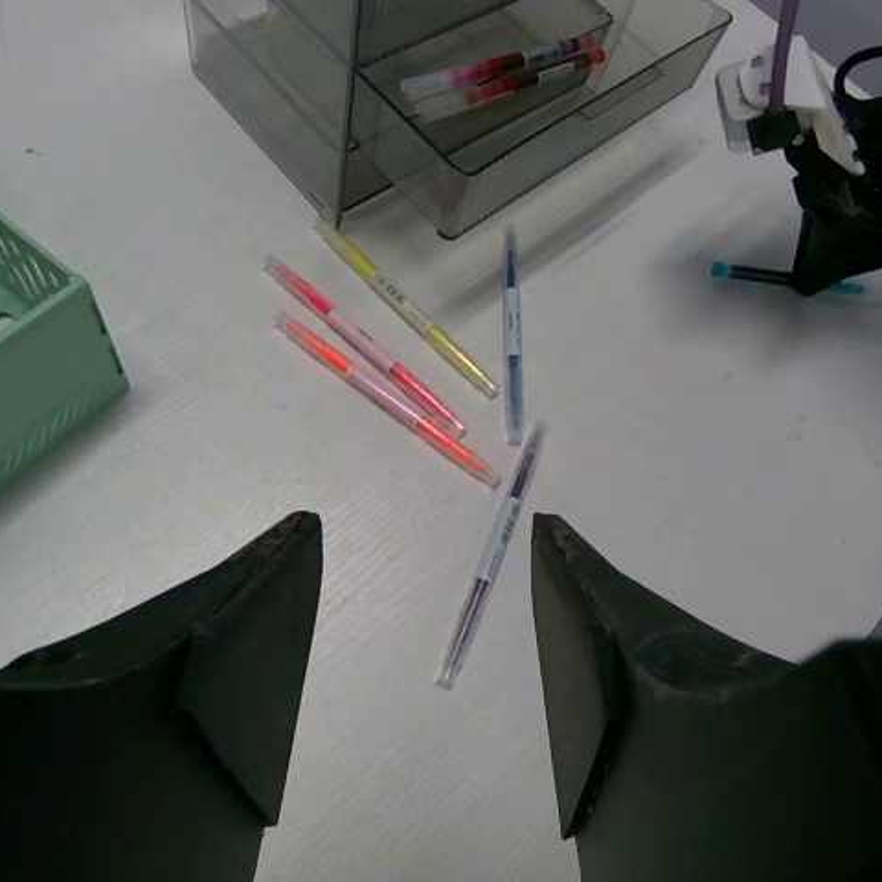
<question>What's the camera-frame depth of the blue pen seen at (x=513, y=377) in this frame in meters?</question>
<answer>~0.422 meters</answer>
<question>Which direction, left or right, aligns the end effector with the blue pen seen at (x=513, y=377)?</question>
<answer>Right</answer>
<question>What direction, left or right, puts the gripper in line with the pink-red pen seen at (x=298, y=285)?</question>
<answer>Left</answer>
